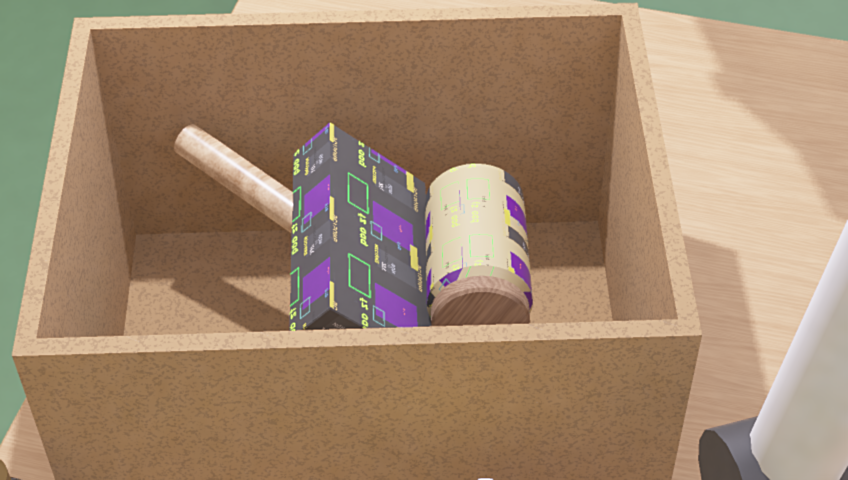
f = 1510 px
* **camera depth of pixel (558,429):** 94.6 cm
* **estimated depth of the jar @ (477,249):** 99.7 cm
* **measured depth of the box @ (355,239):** 100.6 cm
